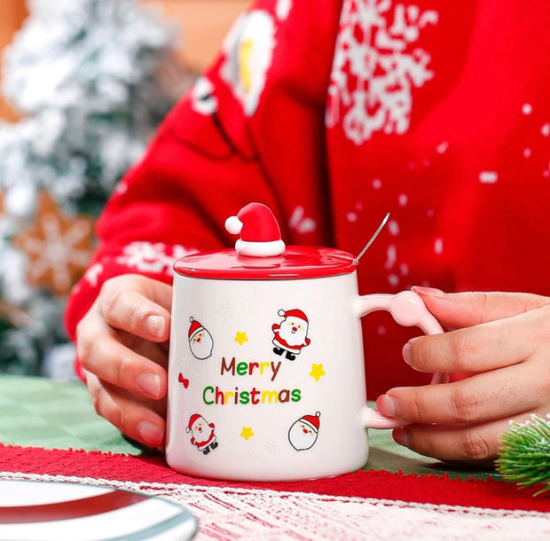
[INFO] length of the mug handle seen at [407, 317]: 6.7cm
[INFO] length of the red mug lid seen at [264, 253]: 8.5cm
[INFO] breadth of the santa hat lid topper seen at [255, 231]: 2.8cm
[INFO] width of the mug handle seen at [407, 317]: 4.1cm
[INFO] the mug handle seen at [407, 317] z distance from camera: 63.3cm
